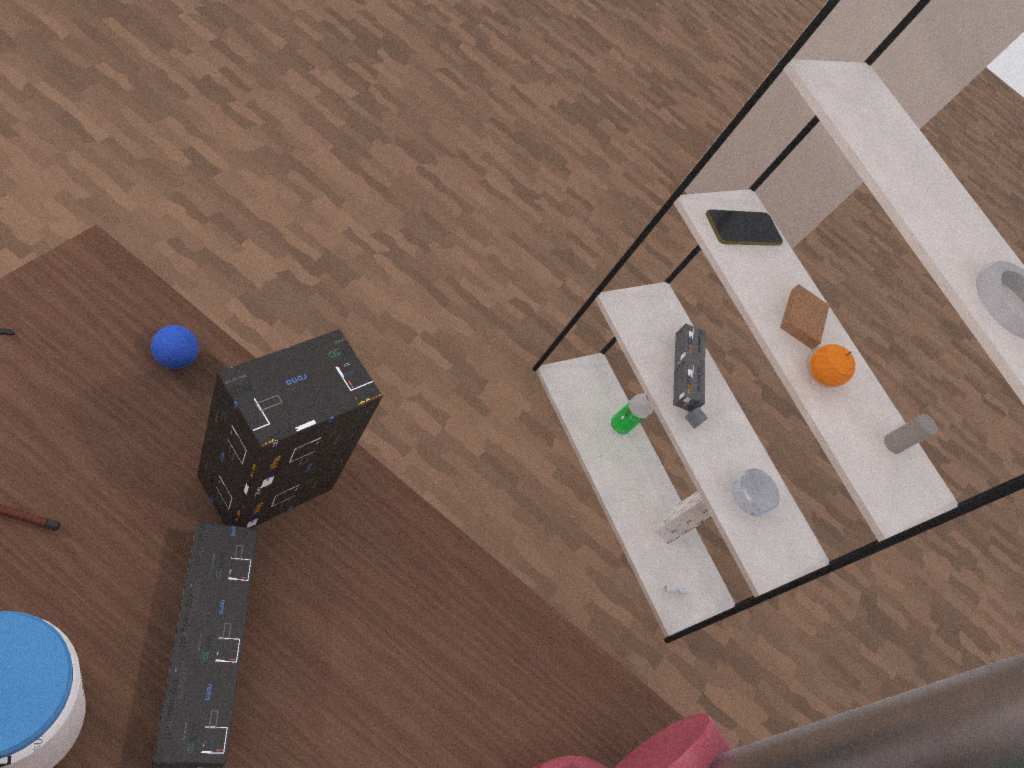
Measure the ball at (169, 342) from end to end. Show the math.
Physical size ≈ 3.8 cm
Edge pixels: (158, 331), (190, 363)
Size in the image = √((190 - 158)² + (363 - 331)²) = 45 px
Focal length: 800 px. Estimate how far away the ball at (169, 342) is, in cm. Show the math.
Depth = focal length · physical size / size in the image = 800 · 3.8 / 45 = 67.6 cm
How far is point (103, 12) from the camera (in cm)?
187.4
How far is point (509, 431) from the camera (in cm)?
173.5
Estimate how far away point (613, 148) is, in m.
2.401
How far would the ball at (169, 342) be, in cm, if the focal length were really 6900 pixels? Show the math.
Depth = focal length · physical size / size in the image = 6900 · 3.8 / 45 = 582.7 cm
